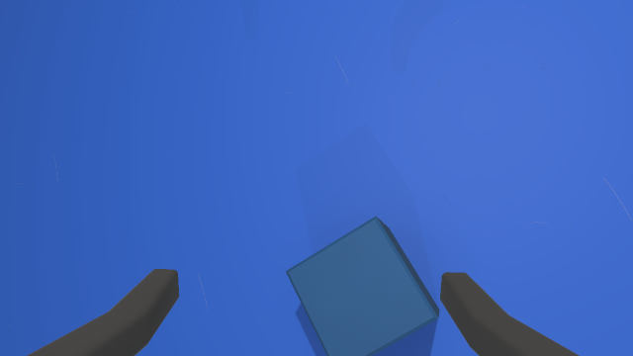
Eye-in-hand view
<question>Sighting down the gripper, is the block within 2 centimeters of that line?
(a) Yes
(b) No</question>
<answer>(b) No</answer>
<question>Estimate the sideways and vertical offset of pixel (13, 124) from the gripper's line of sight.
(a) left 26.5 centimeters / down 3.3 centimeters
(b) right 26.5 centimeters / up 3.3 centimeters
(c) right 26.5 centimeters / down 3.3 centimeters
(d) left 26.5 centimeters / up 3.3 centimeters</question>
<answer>(d) left 26.5 centimeters / up 3.3 centimeters</answer>
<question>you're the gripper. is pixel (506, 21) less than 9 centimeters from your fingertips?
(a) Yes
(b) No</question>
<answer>(b) No</answer>
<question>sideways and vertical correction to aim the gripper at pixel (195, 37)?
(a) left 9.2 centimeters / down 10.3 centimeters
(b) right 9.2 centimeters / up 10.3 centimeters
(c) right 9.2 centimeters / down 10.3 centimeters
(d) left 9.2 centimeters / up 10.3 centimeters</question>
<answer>(d) left 9.2 centimeters / up 10.3 centimeters</answer>
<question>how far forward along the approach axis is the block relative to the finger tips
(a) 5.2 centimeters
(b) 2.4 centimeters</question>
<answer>(a) 5.2 centimeters</answer>
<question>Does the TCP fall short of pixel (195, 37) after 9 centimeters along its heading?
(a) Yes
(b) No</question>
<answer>(a) Yes</answer>
